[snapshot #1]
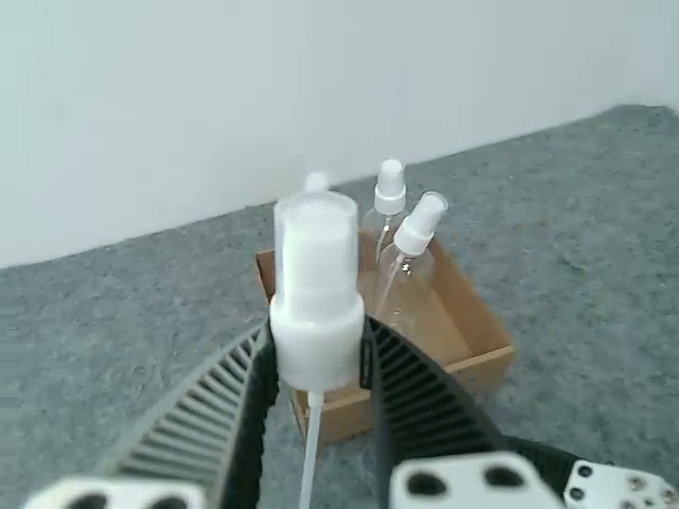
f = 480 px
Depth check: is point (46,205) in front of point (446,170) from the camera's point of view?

yes

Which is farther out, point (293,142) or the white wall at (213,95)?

point (293,142)

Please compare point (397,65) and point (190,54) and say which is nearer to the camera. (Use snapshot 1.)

point (190,54)

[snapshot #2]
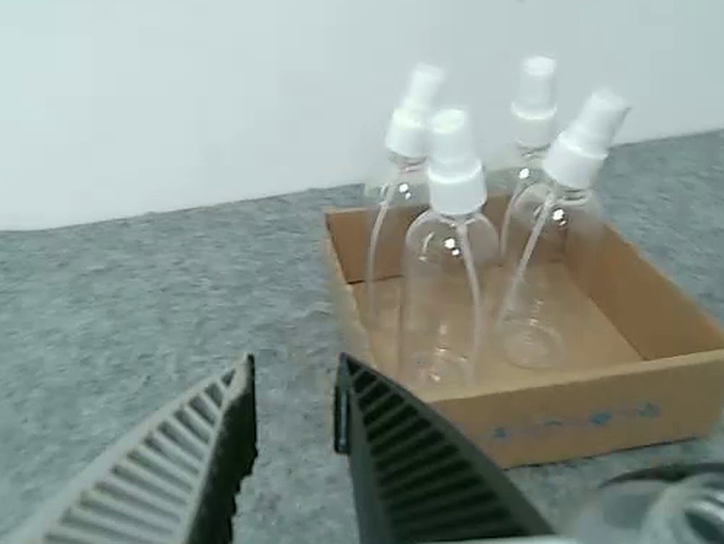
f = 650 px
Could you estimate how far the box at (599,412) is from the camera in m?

0.289 metres

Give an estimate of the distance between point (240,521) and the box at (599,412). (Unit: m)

0.160 metres

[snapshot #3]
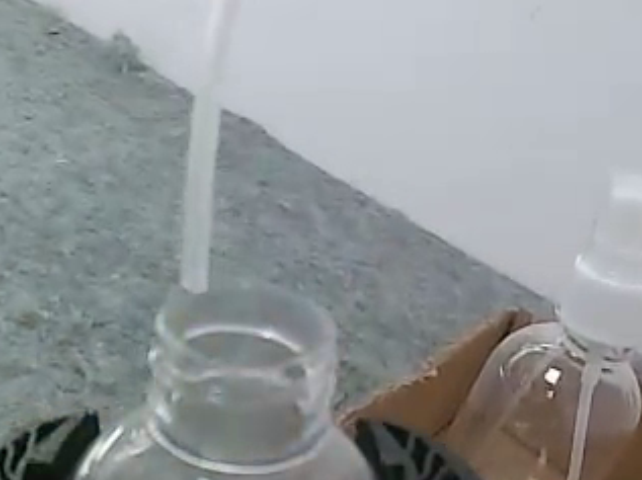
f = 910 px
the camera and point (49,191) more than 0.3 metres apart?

yes

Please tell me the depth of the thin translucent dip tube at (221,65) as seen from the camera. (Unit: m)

0.572 metres

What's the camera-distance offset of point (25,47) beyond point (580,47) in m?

0.095 metres

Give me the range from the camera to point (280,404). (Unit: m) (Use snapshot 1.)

0.365 metres

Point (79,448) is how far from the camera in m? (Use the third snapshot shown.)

0.118 metres

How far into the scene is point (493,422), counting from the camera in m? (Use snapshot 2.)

0.279 metres

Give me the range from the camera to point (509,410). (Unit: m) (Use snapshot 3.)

0.266 metres

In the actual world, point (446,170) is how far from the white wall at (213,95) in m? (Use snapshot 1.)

0.293 metres

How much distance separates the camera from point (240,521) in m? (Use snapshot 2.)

0.276 metres

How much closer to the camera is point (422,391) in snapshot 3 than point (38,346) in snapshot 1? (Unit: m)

0.076 metres

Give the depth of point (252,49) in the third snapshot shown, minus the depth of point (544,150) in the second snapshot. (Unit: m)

0.231 metres

